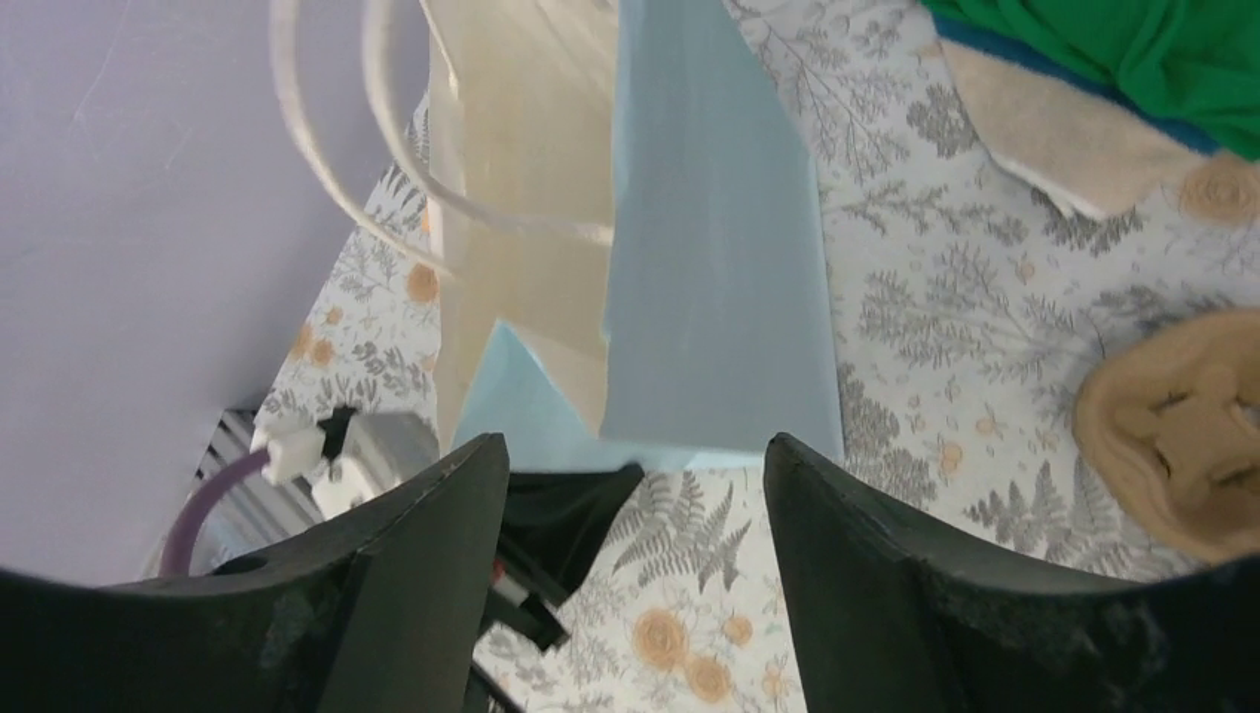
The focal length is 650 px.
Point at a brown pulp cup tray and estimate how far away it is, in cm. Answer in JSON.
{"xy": [1165, 431], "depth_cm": 32.9}
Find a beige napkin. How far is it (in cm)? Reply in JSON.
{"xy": [1061, 137], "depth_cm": 35.3}
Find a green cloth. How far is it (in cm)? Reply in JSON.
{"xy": [1170, 51], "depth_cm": 30.1}
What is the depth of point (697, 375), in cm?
25.5
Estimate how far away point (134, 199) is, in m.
0.51
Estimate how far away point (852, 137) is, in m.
0.44
